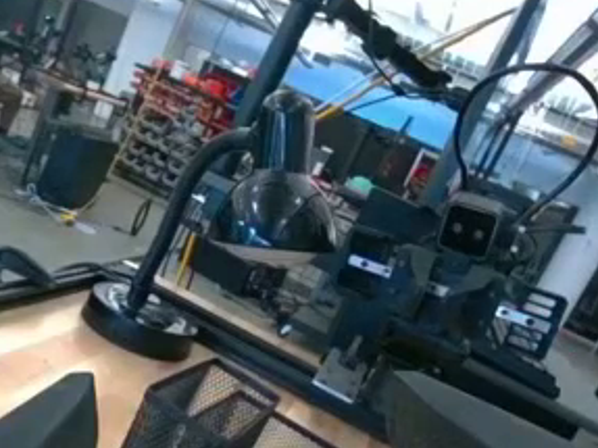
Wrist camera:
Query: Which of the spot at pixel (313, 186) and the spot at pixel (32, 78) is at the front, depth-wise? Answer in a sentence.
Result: Pretty sure it's the spot at pixel (313, 186).
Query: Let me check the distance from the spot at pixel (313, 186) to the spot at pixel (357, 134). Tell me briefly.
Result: Approximately 134.2 inches.
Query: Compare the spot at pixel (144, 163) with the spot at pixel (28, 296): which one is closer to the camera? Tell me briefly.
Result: Closer: the spot at pixel (28, 296)
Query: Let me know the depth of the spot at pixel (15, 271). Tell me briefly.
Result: Close to 28.1 inches.
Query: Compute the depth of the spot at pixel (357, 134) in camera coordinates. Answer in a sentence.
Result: It's roughly 159.4 inches from the lens.
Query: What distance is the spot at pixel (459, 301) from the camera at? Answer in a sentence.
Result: The spot at pixel (459, 301) sits about 29.4 inches away.
